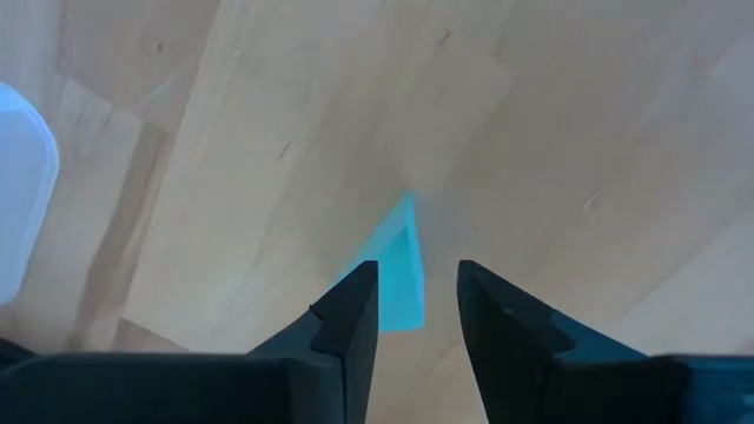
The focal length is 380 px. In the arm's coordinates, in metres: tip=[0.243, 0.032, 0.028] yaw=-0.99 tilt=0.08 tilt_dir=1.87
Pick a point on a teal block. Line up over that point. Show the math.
Teal block: at (398, 266)
Spot straight below the gripper: (414, 228)
Offset right in the picture ≈ -0.006 m
Offset up in the picture ≈ -0.018 m
Picture right, in the arm's axes = (cos(yaw), sin(yaw)) = (cos(-0.99), sin(-0.99)) = (0.549, -0.836)
Picture up, in the arm's axes = (-sin(yaw), cos(yaw)) = (0.836, 0.549)
Move = offset right × picture right + offset up × picture up = -0.006 × (0.549, -0.836) + (-0.018) × (0.836, 0.549) = (-0.018, -0.005) m
Target = tip + move = (0.243, 0.032) + (-0.018, -0.005) = (0.225, 0.027) m
Distance to move = √((-0.018)² + (-0.005)²) = 0.019 m
Lined up to begin with (within 0.02 m)? 0.019 < 0.02, so yes
